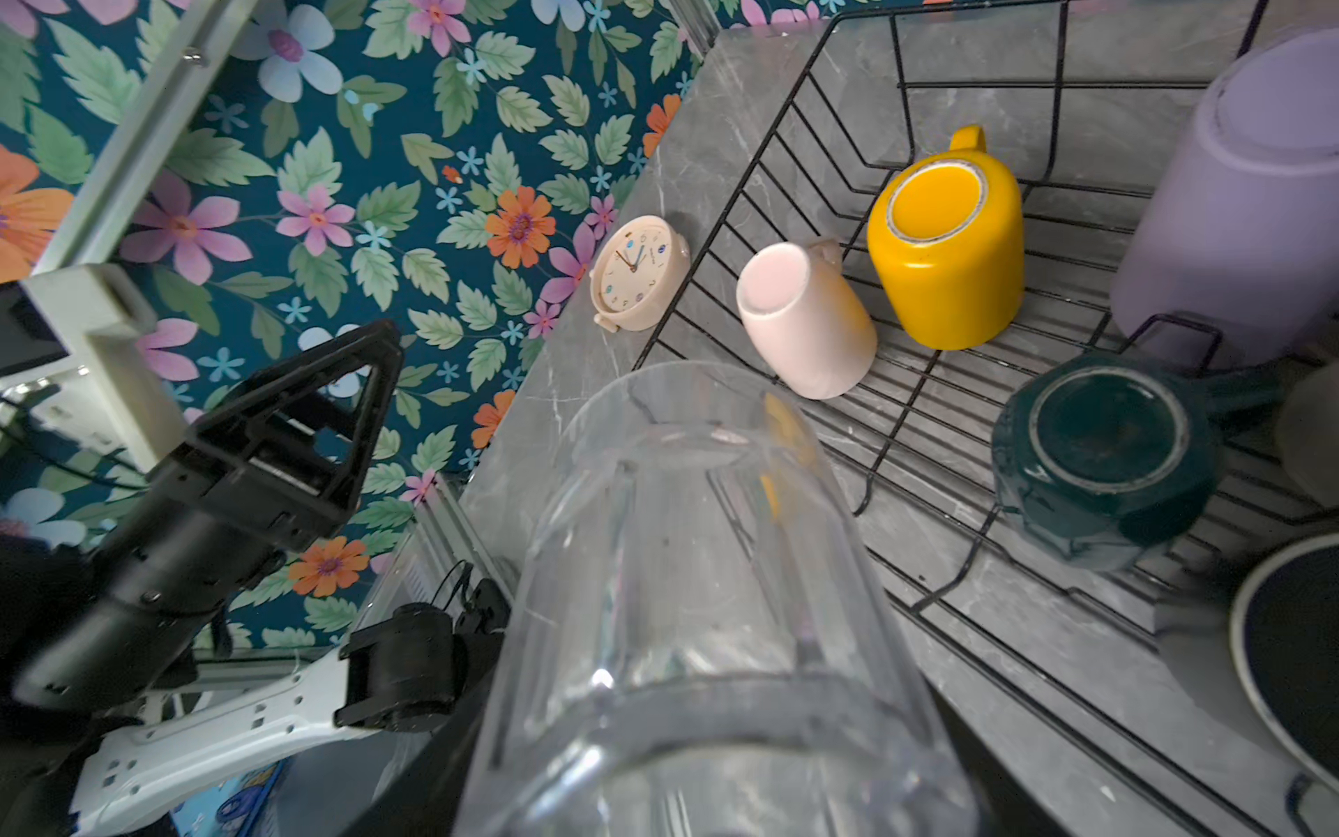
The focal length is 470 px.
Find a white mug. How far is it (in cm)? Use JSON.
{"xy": [802, 312], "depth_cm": 29.4}
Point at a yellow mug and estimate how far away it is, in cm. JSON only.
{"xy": [946, 222], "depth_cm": 25.7}
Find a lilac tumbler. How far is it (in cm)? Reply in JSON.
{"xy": [1234, 248], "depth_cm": 19.1}
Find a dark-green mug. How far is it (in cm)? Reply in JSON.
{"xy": [1109, 434], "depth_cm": 17.8}
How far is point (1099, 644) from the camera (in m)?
0.263
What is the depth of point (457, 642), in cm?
40.5
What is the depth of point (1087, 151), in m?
0.345
